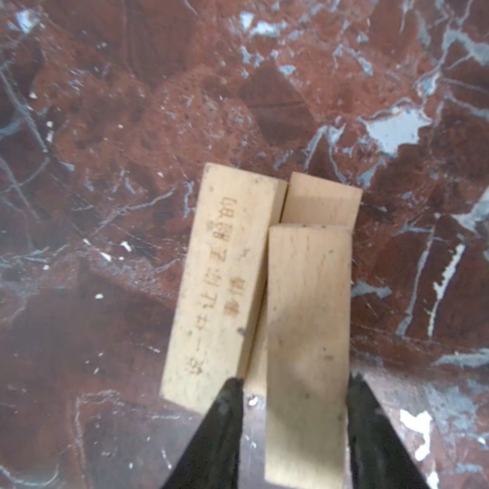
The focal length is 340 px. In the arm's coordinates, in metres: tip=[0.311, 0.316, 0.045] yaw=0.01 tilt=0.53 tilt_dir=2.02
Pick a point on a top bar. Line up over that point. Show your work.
Top bar: pixel (306, 341)
Spot straight below the gripper: (293, 379)
Error right in the image ≈ 0.004 m
Error up in the image ≈ 0.012 m
Image right, in the arm's axes = (cos(yaw), sin(yaw)) = (cos(0.01), sin(0.01)) = (1.000, 0.010)
Image up, in the arm's axes = (-sin(yaw), cos(yaw)) = (-0.010, 1.000)
Move = error right × image right + error up × image up = 0.004 × (1.000, 0.010) + 0.012 × (-0.010, 1.000) = (0.004, 0.012) m
Target = tip + move = (0.311, 0.316) + (0.004, 0.012) = (0.315, 0.328) m
Length of the move = √(0.004² + 0.012²) = 0.013 m
Lined up before moving (within 0.02 m)? 0.013 < 0.02, so yes
